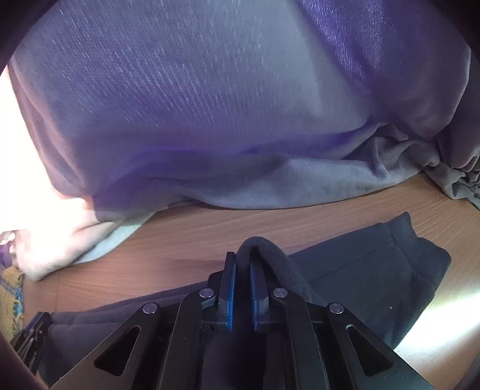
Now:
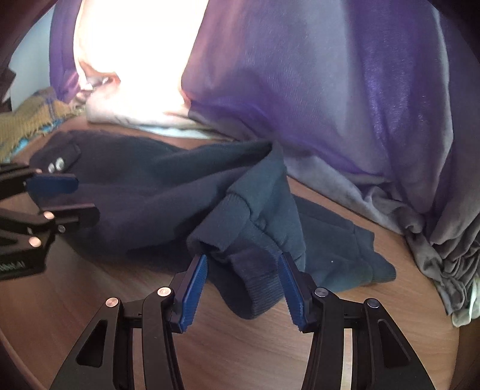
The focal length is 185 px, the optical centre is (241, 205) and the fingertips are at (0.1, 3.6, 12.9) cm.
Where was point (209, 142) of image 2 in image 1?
[144, 231]
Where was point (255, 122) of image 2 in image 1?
[176, 169]
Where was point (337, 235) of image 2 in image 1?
[380, 262]
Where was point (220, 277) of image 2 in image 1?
out of view
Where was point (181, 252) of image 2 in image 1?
out of view
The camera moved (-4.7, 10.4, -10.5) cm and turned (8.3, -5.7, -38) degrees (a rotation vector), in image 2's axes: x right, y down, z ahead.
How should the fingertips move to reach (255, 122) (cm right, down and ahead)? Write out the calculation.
In image 1: (176, 169)
Lens distortion: too large to triangulate
Depth by eye ~ 29.8 cm
Right of the camera ~ 2.3 cm
Down from the camera ~ -14.4 cm
From the fingertips = (right, down, depth) - fingertips = (2.3, -14.4, 29.8) - (0.1, 3.6, 12.9) = (2.2, -18.0, 16.9) cm
Is that point where the fingertips would close? no
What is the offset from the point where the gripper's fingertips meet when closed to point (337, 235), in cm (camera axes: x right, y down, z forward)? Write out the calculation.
In image 1: (380, 262)
Lens distortion: too large to triangulate
Depth by eye ~ 19.8 cm
Right of the camera ~ 11.5 cm
Down from the camera ~ 3.6 cm
From the fingertips = (right, down, depth) - fingertips = (11.5, 3.6, 19.8) - (0.1, 3.6, 12.9) = (11.4, 0.0, 6.9) cm
Is that point where the fingertips would close? no
